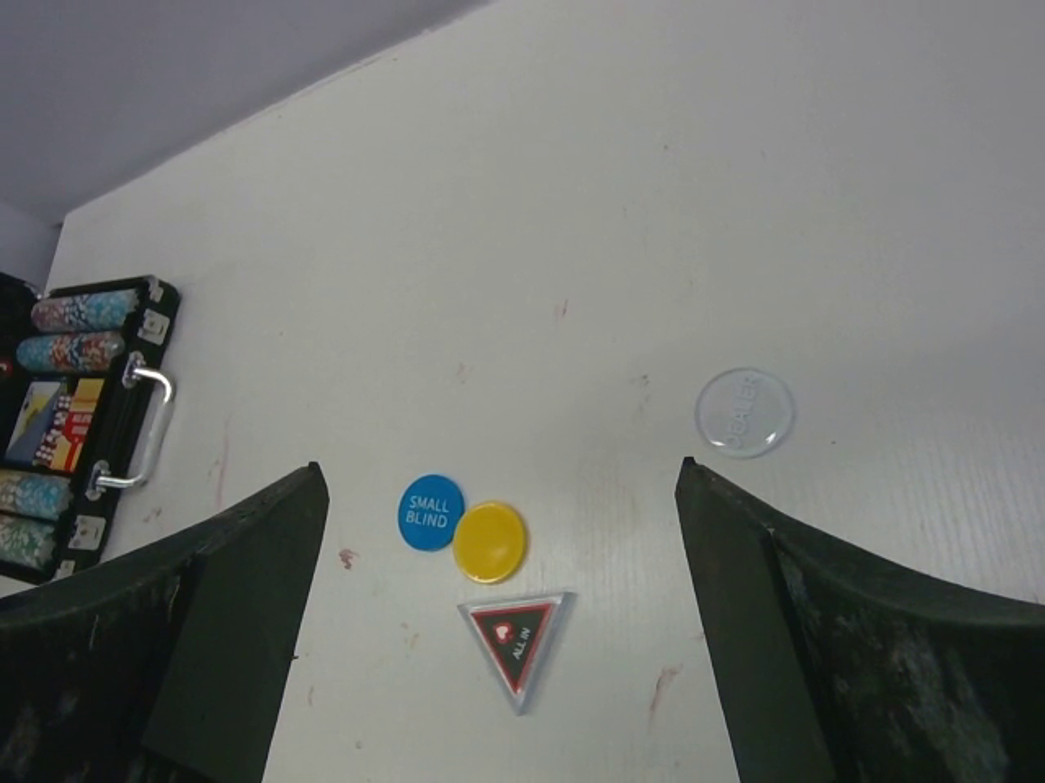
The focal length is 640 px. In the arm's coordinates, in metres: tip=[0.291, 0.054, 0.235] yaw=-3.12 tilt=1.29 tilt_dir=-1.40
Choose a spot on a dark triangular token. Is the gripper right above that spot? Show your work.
Dark triangular token: at (513, 628)
Going straight down, the gripper lands at: (715, 574)
Gap right in the image ≈ -0.115 m
Gap up in the image ≈ -0.024 m
Image right, in the arm's axes = (cos(yaw), sin(yaw)) = (cos(-3.12), sin(-3.12)) = (-1.000, -0.022)
Image up, in the arm's axes = (-sin(yaw), cos(yaw)) = (0.022, -1.000)
Move = gap right · image right + gap up · image up = -0.115 · (-1.000, -0.022) + (-0.024) · (0.022, -1.000) = (0.114, 0.027) m
Goal = tip + move = (0.291, 0.054) + (0.114, 0.027) = (0.405, 0.081) m
Distance to move = √(0.114² + 0.027²) = 0.117 m
Lined up (within 0.02 m)? 0.117 ≥ 0.02, so no
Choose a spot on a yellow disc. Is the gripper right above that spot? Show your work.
Yellow disc: at (492, 529)
Going straight down, the gripper lands at: (715, 574)
Gap right in the image ≈ -0.131 m
Gap up in the image ≈ 0.036 m
Image right, in the arm's axes = (cos(yaw), sin(yaw)) = (cos(-3.12), sin(-3.12)) = (-1.000, -0.022)
Image up, in the arm's axes = (-sin(yaw), cos(yaw)) = (0.022, -1.000)
Move = gap right · image right + gap up · image up = -0.131 · (-1.000, -0.022) + 0.036 · (0.022, -1.000) = (0.132, -0.033) m
Goal = tip + move = (0.291, 0.054) + (0.132, -0.033) = (0.423, 0.021) m
Distance to move = √(0.132² + (-0.033)²) = 0.136 m
Lined up (within 0.02 m)? 0.136 ≥ 0.02, so no
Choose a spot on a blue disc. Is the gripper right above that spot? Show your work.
Blue disc: at (433, 501)
Going straight down, the gripper lands at: (715, 574)
Gap right in the image ≈ -0.175 m
Gap up in the image ≈ 0.058 m
Image right, in the arm's axes = (cos(yaw), sin(yaw)) = (cos(-3.12), sin(-3.12)) = (-1.000, -0.022)
Image up, in the arm's axes = (-sin(yaw), cos(yaw)) = (0.022, -1.000)
Move = gap right · image right + gap up · image up = -0.175 · (-1.000, -0.022) + 0.058 · (0.022, -1.000) = (0.176, -0.054) m
Goal = tip + move = (0.291, 0.054) + (0.176, -0.054) = (0.467, 0.000) m
Distance to move = √(0.176² + (-0.054)²) = 0.184 m
Lined up (within 0.02 m)? 0.184 ≥ 0.02, so no
